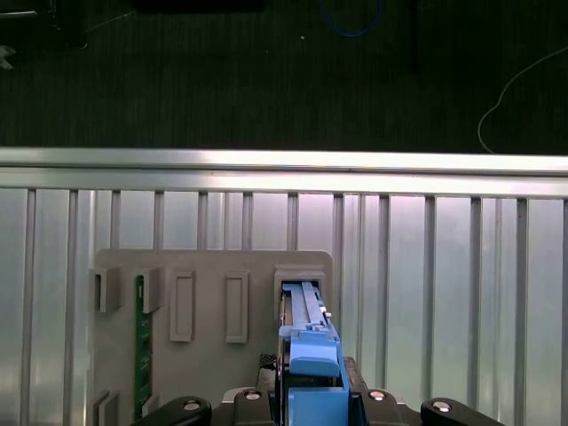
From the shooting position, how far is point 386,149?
3.568ft

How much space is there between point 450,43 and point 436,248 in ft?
3.451

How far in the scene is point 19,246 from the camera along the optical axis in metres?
0.313

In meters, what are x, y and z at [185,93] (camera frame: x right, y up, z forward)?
(-0.313, 0.393, 1.112)

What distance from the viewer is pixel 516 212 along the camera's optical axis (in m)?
0.302

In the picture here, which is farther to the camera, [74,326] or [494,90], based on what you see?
[494,90]

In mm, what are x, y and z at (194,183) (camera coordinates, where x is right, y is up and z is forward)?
(-79, 30, 310)

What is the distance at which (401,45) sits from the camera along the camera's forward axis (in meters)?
1.095

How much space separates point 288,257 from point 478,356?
185 millimetres

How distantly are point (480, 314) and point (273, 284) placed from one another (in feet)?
0.593

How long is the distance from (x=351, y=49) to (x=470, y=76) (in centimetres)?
38.2

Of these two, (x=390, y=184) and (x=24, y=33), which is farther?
(x=24, y=33)

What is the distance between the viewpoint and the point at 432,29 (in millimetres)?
1096

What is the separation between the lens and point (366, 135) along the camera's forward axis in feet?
3.575

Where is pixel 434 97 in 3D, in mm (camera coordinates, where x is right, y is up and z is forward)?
(468, 374, 1087)

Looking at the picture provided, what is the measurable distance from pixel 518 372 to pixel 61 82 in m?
1.379

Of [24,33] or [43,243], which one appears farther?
[24,33]

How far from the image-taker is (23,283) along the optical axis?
31.2cm

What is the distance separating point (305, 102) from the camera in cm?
109.7

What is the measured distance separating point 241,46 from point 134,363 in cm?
105.9

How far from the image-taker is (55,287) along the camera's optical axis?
0.311 metres
